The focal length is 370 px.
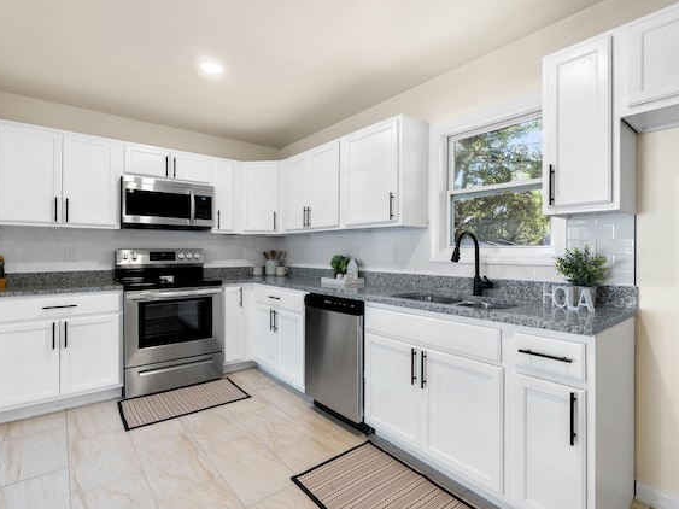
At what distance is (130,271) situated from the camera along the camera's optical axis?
149 inches

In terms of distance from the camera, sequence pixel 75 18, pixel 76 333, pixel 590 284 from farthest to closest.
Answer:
pixel 76 333 → pixel 75 18 → pixel 590 284

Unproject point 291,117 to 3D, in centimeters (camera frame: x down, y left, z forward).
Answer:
(-138, 48, 377)

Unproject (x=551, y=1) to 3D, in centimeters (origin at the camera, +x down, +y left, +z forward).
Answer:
(-137, -115, 198)

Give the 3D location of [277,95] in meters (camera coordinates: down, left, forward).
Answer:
(-1.38, 0.53, 3.26)

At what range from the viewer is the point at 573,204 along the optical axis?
1.79 m

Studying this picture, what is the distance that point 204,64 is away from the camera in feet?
8.94

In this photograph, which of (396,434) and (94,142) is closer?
(396,434)

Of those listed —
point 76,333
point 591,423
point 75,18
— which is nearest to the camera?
point 591,423

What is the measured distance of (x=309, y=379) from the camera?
9.69 ft

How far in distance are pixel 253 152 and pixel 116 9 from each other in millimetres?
2633

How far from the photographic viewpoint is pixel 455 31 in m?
2.27

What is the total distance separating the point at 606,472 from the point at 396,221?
1.84 meters

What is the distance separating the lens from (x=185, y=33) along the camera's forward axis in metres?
2.34

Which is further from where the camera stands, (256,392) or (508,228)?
(256,392)

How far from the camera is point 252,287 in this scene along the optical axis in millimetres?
3895

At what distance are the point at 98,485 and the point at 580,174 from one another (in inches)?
117

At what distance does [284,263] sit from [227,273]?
0.69 metres

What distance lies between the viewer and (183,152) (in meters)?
3.83

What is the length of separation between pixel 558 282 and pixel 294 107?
106 inches

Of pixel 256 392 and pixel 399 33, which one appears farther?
pixel 256 392

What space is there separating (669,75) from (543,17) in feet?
2.96

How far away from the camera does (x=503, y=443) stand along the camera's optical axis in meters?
1.73
